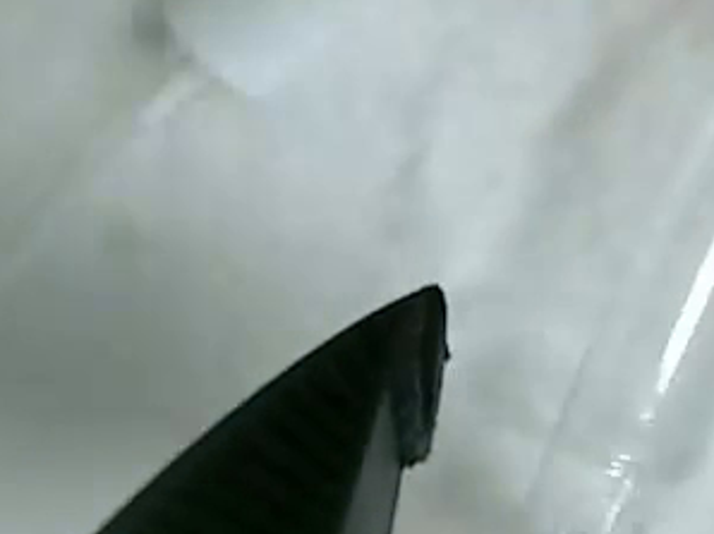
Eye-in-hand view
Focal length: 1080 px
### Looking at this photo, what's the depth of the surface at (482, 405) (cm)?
Somewhere near 21.2 cm.

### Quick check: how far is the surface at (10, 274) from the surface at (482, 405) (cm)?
That's roughly 9.4 cm.

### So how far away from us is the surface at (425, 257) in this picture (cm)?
It's about 20.3 cm away.

